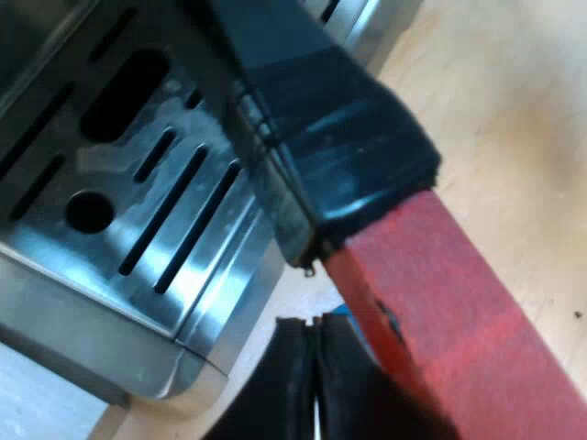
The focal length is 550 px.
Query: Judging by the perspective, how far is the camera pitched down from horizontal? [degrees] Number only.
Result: 67
